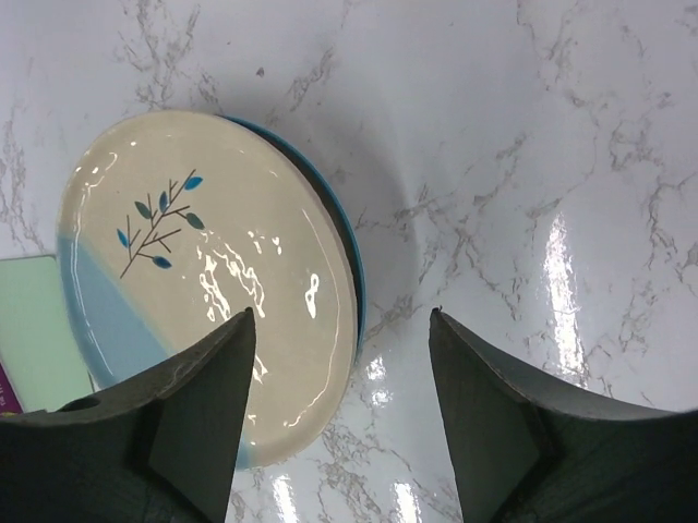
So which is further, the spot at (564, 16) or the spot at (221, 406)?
the spot at (564, 16)
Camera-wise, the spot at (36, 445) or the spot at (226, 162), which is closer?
the spot at (36, 445)
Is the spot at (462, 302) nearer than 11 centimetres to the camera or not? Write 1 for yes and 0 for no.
0
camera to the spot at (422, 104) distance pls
21.8 centimetres
